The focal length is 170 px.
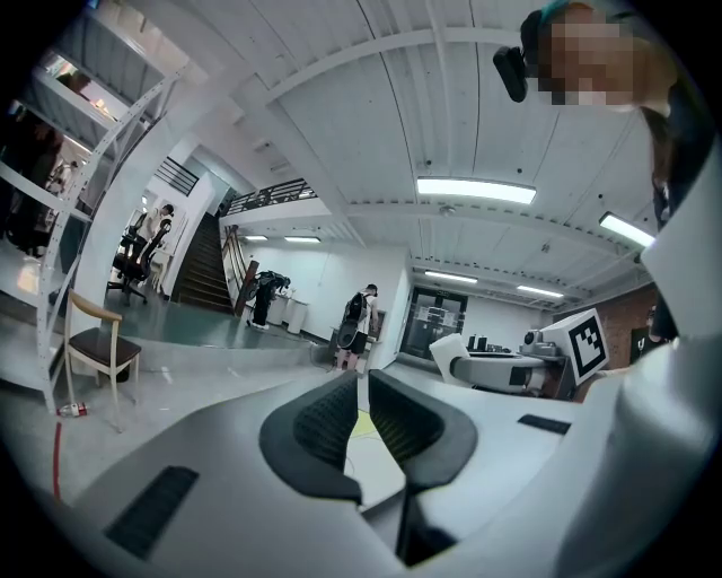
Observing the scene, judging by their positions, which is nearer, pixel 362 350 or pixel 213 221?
pixel 362 350

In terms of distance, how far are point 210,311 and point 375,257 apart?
3.524m

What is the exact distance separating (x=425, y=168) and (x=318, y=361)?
3415 mm

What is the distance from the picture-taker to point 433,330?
5.315 m

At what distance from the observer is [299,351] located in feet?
8.499

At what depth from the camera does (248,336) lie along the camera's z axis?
2.219 meters

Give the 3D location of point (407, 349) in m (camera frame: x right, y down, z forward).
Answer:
(1.576, 2.080, 5.437)

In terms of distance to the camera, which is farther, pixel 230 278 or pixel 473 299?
pixel 473 299

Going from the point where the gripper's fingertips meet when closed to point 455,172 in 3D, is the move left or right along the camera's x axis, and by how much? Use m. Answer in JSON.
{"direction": "right", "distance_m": 1.091}

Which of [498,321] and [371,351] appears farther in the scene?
[498,321]

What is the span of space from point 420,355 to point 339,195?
16.906 ft

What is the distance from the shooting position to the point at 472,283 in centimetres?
451.0

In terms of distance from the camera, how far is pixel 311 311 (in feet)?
12.874

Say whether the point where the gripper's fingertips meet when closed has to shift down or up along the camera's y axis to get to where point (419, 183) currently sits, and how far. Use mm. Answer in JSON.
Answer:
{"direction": "up", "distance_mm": 1115}

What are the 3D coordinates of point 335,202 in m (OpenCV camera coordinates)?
(-0.418, -1.408, 2.629)

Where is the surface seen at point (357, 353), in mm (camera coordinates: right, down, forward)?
(-64, 1095, 2703)

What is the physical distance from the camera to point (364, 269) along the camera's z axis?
379.0 centimetres

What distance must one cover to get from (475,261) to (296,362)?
4.142 meters

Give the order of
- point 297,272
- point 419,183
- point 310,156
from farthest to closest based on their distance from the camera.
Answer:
1. point 297,272
2. point 310,156
3. point 419,183

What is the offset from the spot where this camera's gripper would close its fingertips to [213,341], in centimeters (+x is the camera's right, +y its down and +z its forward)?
(-165.0, 54.9, 139.9)

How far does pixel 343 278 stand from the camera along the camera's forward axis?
389.7cm

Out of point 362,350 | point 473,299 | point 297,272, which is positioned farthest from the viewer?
point 473,299

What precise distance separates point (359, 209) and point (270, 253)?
3.602 meters

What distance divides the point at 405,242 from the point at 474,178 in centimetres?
232.4

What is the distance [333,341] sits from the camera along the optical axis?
3165mm

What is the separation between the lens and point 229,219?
462.1 centimetres

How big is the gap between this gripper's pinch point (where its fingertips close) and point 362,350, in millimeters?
2821
